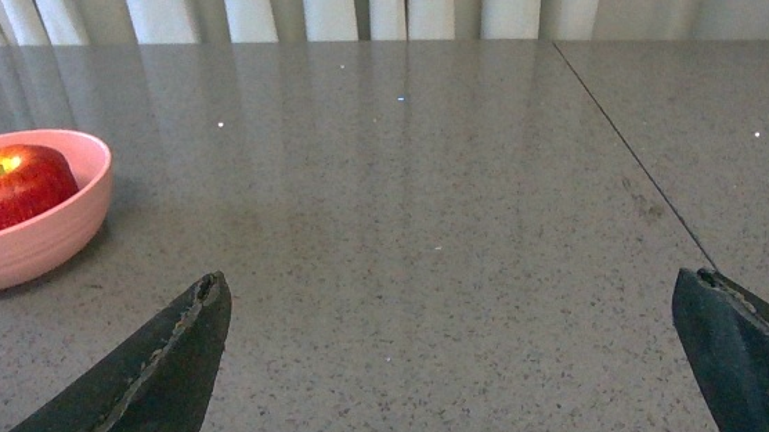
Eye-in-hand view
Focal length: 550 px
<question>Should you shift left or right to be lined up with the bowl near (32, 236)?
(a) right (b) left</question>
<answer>b</answer>
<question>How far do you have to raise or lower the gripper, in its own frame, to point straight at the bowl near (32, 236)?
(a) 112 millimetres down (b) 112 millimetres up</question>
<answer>a</answer>
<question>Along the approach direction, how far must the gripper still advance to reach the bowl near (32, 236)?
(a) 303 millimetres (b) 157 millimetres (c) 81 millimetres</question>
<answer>b</answer>
